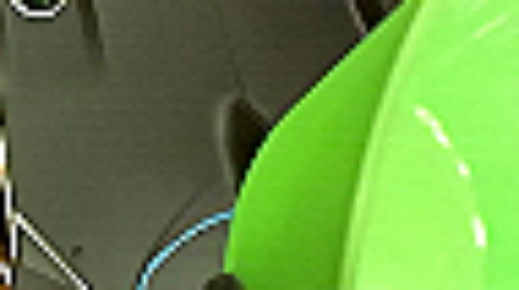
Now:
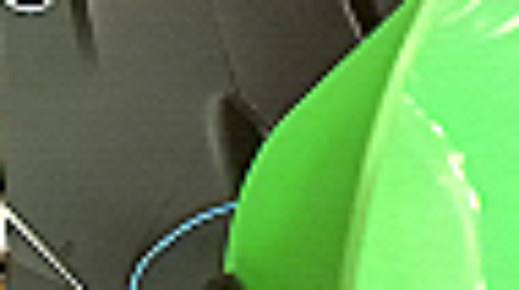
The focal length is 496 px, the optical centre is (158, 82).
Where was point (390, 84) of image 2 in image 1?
on the gripper
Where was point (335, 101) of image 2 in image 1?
on the gripper
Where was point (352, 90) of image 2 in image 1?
on the gripper
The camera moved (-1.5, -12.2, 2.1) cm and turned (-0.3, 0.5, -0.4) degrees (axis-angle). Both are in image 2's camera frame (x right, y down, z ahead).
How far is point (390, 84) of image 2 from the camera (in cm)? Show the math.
Same point in image 1: it moves with the camera, so can't triangulate
Estimated depth ≈ 10.8 cm
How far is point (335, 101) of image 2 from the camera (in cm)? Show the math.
Same point in image 1: it moves with the camera, so can't triangulate
Estimated depth ≈ 12.9 cm
